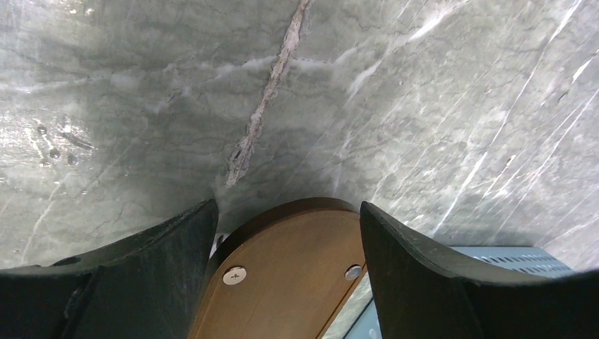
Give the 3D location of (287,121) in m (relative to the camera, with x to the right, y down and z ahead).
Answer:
(-0.005, -0.024, 0.143)

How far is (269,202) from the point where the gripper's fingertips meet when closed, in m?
0.02

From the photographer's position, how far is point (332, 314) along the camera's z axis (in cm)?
20.5

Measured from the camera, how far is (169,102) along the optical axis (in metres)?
0.12

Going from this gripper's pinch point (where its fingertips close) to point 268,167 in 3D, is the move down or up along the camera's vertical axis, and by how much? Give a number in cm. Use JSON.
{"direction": "up", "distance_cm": 1.9}

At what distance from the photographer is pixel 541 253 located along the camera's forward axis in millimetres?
364

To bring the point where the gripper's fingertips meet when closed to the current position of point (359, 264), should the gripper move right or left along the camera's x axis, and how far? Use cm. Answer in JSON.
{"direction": "right", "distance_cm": 4.3}

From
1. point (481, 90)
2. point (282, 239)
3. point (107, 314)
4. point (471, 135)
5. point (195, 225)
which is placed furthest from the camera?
point (471, 135)

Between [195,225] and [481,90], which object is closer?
[195,225]

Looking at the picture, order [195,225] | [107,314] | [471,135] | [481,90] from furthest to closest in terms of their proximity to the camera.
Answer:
1. [471,135]
2. [481,90]
3. [195,225]
4. [107,314]

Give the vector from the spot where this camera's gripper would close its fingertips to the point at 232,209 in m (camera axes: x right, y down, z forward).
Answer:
(-0.029, 0.002, 0.010)

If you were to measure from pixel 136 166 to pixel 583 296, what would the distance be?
136 millimetres

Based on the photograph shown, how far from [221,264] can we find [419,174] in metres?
0.14

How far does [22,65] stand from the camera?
9.4 centimetres

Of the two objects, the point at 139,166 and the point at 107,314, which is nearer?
the point at 107,314

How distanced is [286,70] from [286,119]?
2.3cm

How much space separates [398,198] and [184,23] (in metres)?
0.17

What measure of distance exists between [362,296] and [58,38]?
270 millimetres

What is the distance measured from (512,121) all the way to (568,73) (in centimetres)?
5.0

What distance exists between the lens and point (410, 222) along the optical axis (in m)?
0.24

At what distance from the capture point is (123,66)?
105mm

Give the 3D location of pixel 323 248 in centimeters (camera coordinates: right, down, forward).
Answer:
(1.3, 4.1, 16.2)

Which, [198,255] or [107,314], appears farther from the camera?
[198,255]

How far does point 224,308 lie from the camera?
153mm

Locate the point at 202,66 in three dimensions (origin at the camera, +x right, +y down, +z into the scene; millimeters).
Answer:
(-36, -40, 115)

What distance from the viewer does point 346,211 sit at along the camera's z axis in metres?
0.15

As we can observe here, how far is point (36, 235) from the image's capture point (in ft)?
0.41
